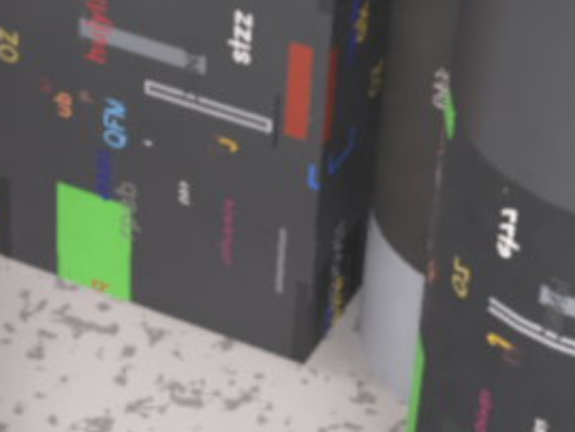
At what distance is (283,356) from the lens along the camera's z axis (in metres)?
0.562

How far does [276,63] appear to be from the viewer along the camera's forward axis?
51.2cm

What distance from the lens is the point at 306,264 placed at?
1.777 ft

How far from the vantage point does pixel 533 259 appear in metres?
0.381

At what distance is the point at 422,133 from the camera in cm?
50.8

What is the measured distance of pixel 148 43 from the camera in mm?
525

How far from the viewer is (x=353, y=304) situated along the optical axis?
58.1 cm
